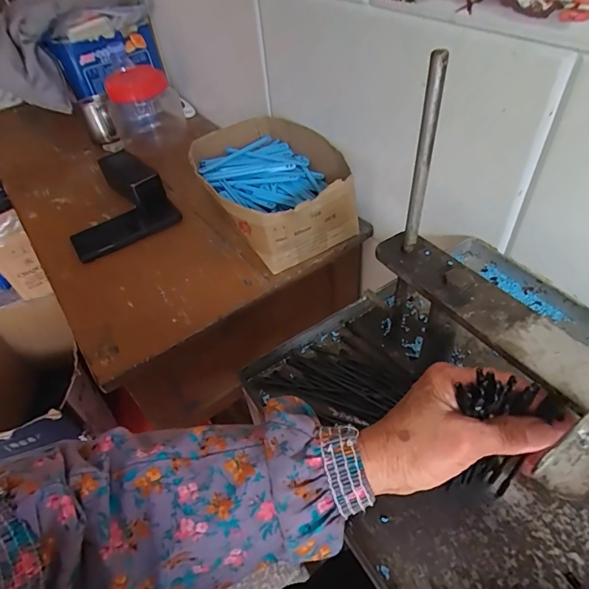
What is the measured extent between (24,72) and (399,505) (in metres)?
0.92

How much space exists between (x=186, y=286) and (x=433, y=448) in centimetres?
40.8

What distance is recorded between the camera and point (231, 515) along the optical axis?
25.7 cm

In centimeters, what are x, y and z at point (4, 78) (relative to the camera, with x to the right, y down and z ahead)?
(-54.6, -40.7, 79.9)

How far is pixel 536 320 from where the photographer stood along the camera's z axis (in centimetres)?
28.2

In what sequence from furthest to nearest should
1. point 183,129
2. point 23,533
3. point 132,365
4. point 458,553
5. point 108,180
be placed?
1. point 183,129
2. point 108,180
3. point 132,365
4. point 458,553
5. point 23,533

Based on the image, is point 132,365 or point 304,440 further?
point 132,365

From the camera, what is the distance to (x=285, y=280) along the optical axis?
57.0 cm

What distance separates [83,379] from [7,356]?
20.1 cm

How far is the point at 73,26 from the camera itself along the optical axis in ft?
2.60

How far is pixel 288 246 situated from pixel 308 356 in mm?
190

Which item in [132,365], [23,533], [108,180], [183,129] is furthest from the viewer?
[183,129]

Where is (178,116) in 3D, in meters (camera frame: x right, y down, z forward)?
(-0.248, -0.381, 0.908)

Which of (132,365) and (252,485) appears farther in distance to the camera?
(132,365)

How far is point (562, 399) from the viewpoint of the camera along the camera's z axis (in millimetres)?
245

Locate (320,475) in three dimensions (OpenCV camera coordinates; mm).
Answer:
(16, 111, 261)

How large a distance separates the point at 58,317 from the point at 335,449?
615 millimetres

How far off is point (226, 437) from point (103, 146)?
755 mm

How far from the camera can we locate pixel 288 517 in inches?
9.98

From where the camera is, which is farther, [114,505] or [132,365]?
[132,365]

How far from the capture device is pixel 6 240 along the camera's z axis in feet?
3.71

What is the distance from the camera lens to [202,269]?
597 millimetres

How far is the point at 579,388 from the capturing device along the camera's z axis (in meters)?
0.24
